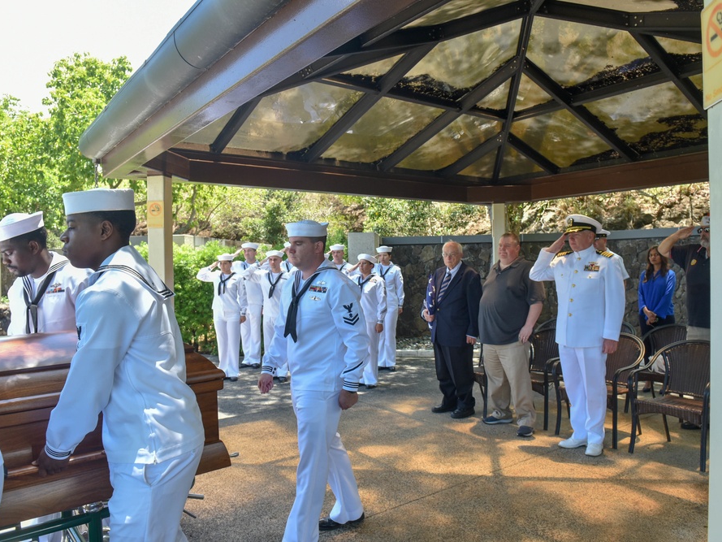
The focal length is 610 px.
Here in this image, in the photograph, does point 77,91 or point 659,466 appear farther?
point 77,91

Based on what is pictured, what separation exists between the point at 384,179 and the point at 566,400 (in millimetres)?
3575

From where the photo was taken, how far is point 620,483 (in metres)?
4.51

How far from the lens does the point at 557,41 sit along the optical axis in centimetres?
549

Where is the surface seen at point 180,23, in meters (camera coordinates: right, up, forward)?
(-0.98, 1.34, 3.31)

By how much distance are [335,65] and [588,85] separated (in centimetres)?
294

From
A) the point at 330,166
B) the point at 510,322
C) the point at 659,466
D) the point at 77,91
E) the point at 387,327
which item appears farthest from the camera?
the point at 77,91

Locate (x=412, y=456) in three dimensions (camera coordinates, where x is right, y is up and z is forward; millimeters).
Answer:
(444, -1605, 5288)

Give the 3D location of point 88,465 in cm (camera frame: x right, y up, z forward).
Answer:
(-117, -83, 262)

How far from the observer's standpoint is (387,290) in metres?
10.3

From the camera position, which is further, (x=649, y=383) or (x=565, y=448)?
(x=649, y=383)

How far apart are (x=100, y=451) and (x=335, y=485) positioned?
1640mm

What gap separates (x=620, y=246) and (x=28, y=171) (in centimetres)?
1870

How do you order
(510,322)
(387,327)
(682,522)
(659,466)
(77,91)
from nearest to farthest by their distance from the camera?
1. (682,522)
2. (659,466)
3. (510,322)
4. (387,327)
5. (77,91)

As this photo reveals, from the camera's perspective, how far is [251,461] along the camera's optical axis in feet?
17.4

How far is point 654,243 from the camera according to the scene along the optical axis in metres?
11.3

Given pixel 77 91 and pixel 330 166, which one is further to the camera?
pixel 77 91

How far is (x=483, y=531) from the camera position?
148 inches

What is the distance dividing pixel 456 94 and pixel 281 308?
11.9 feet

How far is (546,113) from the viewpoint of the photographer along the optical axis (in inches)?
272

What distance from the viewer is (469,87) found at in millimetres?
6387

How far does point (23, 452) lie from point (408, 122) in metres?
5.28

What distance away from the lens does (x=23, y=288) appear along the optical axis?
3923 mm
